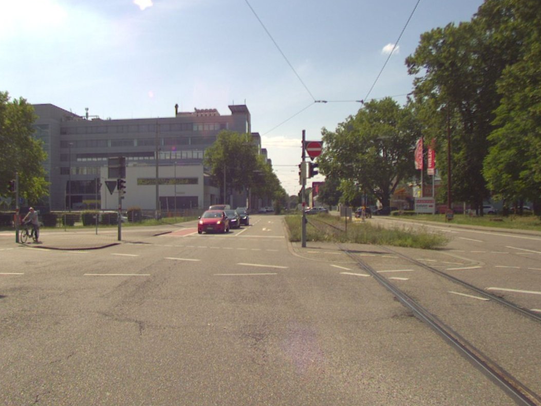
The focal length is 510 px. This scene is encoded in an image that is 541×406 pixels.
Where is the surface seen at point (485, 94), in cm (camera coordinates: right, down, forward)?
(2202, -1100, 5742)

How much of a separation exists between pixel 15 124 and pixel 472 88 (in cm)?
4866

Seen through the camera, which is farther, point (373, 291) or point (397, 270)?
point (397, 270)

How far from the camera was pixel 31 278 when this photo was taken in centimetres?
1058

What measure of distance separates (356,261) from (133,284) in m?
7.06

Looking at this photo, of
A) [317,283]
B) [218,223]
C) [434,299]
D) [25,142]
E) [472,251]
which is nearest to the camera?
[434,299]

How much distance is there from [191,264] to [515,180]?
122 ft

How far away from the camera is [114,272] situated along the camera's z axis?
12015 millimetres

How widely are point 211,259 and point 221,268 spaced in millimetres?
2605

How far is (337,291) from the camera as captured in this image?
939cm

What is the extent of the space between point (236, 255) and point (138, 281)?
21.9ft

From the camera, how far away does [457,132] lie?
59811mm

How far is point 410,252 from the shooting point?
60.0 feet

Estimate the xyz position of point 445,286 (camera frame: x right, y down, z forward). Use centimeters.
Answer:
(322, 153, 1026)

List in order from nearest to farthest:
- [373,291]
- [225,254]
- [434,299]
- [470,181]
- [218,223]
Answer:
[434,299], [373,291], [225,254], [218,223], [470,181]

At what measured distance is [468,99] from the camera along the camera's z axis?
58.4 meters

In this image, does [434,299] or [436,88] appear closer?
[434,299]

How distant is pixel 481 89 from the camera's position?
58.6 meters

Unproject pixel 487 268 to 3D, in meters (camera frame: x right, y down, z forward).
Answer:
(5.30, 1.57, 13.72)

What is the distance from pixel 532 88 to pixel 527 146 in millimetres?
4369

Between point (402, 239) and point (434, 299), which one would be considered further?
point (402, 239)

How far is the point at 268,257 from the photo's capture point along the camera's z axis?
16.1 meters

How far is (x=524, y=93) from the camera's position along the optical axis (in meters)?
44.9
